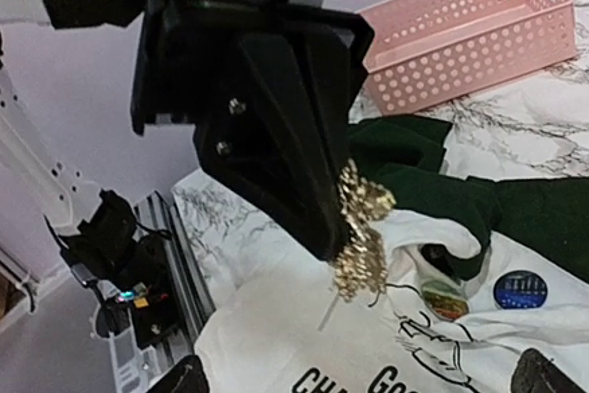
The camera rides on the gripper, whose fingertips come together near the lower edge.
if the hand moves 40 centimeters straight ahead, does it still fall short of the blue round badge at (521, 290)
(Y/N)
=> N
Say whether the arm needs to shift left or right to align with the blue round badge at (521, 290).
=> Should be right.
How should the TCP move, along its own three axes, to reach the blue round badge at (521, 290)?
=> Shift 13.2 centimeters right, 15.8 centimeters down and 19.3 centimeters forward.
